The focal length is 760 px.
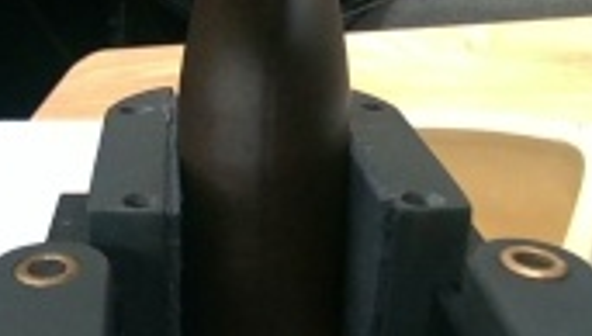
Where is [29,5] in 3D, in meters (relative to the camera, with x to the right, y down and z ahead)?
(-0.503, -0.308, 1.367)

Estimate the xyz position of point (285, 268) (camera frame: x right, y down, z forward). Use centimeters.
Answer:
(-0.1, 1.2, 8.7)

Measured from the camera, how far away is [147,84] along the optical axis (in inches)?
20.69

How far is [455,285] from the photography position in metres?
0.082

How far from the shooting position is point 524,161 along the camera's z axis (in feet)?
0.644

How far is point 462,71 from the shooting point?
41.9 cm

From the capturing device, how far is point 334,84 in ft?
0.292

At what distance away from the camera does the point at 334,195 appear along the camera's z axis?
0.295 feet

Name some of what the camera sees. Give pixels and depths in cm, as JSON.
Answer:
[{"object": "handle", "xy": [264, 102], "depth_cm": 8.5}, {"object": "cup", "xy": [541, 185], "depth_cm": 20.0}]

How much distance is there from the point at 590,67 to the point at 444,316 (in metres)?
0.339

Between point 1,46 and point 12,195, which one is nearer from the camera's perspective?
point 12,195

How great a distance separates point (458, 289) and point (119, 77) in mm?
496

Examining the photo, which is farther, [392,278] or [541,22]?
[541,22]

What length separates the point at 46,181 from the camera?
45.5 cm

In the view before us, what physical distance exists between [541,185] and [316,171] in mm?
126

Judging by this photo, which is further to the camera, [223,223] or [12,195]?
[12,195]

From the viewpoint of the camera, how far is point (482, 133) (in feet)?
0.647
